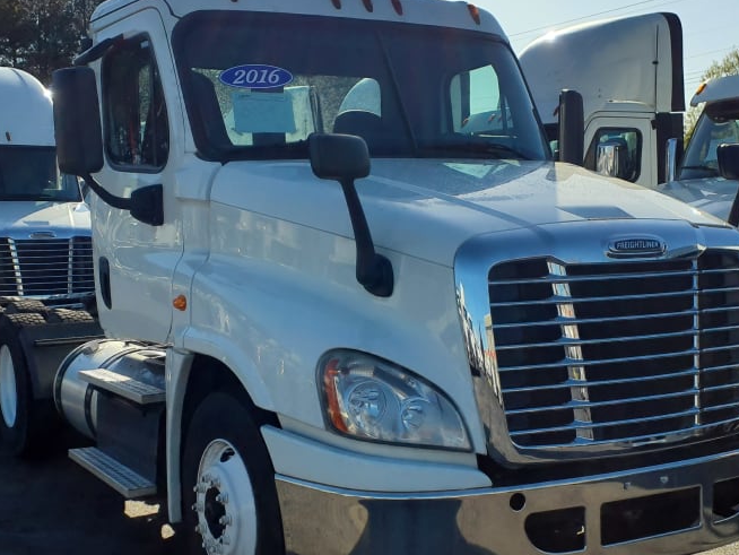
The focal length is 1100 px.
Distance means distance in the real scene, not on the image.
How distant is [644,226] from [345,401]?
127 centimetres

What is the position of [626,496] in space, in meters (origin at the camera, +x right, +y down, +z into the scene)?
(0.90, 0.77, 3.82)

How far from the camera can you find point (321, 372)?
3846 millimetres

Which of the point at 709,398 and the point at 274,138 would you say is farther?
the point at 274,138

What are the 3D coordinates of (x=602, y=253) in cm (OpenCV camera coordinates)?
(81, -8, 384)

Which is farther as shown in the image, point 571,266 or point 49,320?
point 49,320

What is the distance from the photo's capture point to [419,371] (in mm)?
3806

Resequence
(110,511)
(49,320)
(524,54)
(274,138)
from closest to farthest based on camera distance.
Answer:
1. (274,138)
2. (110,511)
3. (49,320)
4. (524,54)

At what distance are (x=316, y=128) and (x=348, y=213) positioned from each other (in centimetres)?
107

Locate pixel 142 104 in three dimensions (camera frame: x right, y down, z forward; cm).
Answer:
(-113, -86, 549)

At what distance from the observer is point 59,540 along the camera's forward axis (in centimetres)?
594

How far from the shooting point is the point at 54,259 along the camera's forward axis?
38.9 feet

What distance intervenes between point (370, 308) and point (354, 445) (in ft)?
1.74

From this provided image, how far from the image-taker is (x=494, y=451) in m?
3.72

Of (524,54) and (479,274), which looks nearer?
(479,274)

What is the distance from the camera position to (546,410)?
3770mm

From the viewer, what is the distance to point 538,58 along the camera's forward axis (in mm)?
14466

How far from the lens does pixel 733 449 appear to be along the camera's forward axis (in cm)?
417

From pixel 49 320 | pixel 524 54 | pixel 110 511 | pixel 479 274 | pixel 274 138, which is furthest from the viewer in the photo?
pixel 524 54

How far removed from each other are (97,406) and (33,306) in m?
2.50

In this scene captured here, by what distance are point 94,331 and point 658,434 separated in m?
4.81

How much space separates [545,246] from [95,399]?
3415 millimetres

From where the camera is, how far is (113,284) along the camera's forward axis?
6.00 meters
